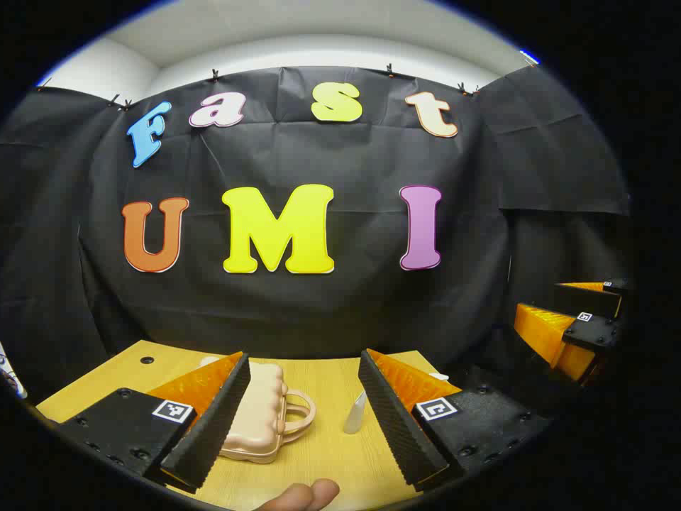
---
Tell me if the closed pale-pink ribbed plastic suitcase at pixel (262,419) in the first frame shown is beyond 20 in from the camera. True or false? false
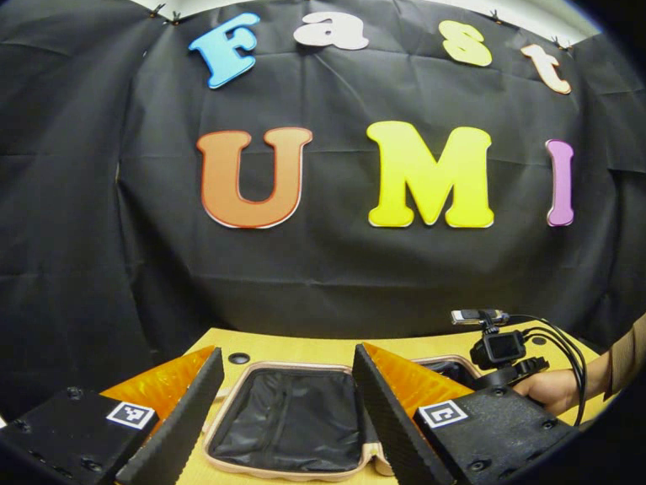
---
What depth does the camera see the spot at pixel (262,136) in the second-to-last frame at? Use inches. ~24.3 in
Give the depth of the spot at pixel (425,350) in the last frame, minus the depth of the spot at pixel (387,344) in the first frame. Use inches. -3.8 in
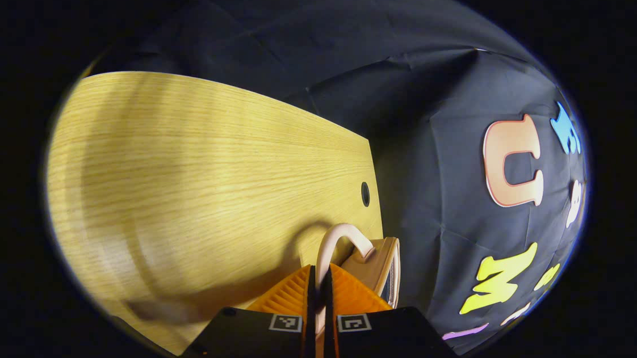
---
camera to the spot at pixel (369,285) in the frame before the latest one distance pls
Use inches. ~25.1 in
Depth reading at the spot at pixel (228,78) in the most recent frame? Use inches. ~16.5 in
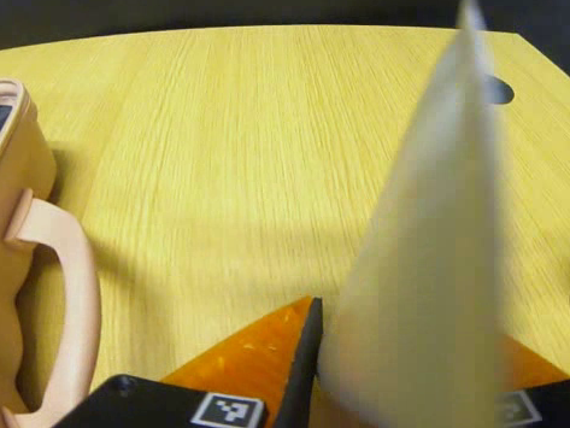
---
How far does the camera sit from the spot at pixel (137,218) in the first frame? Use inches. ~21.6 in
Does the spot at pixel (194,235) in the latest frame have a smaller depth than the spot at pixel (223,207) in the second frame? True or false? true
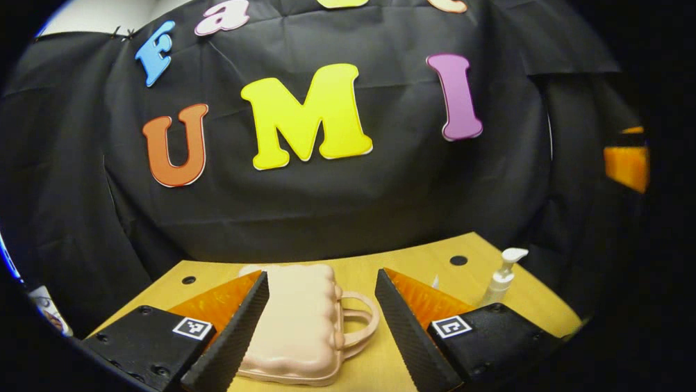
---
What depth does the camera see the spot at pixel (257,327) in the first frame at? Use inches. ~24.7 in
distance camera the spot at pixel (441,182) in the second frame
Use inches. ~23.5 in
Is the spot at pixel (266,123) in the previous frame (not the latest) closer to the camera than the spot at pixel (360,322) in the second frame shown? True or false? true
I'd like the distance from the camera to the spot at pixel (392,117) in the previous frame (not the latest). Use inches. ~10.6 in
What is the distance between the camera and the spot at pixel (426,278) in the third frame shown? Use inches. ~16.3 in
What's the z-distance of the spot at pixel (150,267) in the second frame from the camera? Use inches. ~25.2 in
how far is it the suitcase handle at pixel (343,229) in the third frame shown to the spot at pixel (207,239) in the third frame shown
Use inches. ~4.4 in
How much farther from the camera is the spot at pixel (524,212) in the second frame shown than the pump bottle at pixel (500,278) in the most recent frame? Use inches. 13.3 in
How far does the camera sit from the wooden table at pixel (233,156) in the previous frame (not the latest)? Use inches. ~9.8 in
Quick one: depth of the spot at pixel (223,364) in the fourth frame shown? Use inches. ~4.4 in
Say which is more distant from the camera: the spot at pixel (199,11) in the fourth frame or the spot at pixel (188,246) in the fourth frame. the spot at pixel (199,11) in the fourth frame
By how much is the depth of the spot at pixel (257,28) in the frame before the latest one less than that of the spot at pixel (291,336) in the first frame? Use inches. 11.4 in
